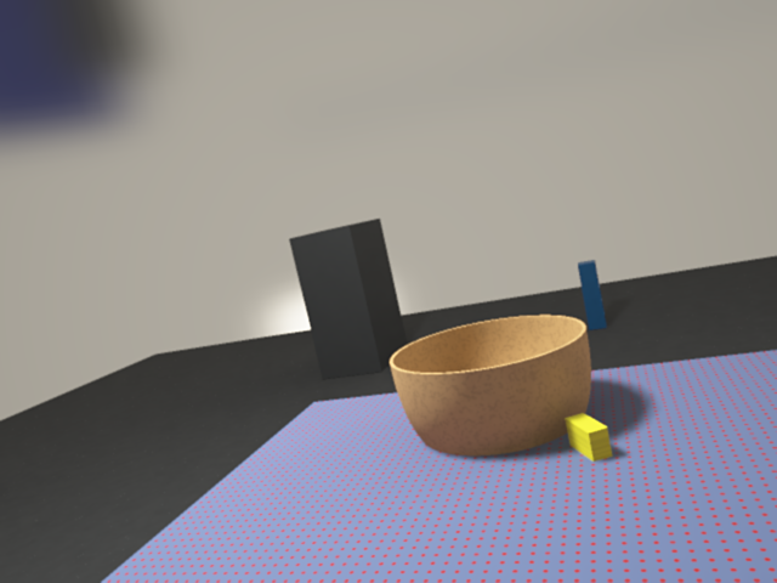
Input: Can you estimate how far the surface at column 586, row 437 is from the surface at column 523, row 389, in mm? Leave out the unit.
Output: 79
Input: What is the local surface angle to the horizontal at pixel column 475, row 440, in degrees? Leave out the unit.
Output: 73
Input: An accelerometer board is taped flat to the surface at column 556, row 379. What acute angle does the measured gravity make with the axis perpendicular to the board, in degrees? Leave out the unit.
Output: 86
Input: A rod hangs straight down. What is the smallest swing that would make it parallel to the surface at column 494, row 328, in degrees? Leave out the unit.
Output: 1
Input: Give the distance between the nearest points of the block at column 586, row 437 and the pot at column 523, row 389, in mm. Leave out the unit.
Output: 13
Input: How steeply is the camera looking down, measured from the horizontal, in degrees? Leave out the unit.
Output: 7
